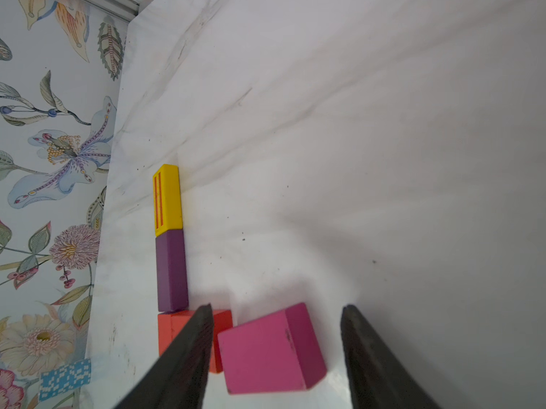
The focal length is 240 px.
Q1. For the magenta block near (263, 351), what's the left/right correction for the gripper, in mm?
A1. 6 millimeters to the left

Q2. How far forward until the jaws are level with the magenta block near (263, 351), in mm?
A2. 6 millimeters

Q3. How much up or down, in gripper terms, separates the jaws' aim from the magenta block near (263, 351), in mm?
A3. 28 millimeters down

